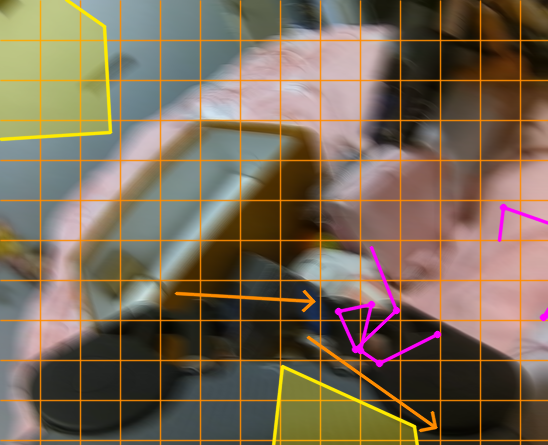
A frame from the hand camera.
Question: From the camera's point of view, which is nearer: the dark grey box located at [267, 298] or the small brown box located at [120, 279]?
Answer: The dark grey box is closest.

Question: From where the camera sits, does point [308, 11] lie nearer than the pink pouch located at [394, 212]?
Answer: no

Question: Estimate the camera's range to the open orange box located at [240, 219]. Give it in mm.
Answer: I'd say 217 millimetres.

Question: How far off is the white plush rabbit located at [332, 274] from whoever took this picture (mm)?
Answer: About 190 millimetres.

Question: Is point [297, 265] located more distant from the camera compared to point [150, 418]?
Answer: yes

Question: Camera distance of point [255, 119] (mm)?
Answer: Somewhere near 589 millimetres.

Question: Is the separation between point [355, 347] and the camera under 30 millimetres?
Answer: no

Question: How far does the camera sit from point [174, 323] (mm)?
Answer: Looks like 89 millimetres.

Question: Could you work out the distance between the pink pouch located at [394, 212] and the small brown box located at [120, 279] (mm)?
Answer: They're about 349 millimetres apart.

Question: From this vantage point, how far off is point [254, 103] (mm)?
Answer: Point [254, 103] sits about 611 millimetres away.

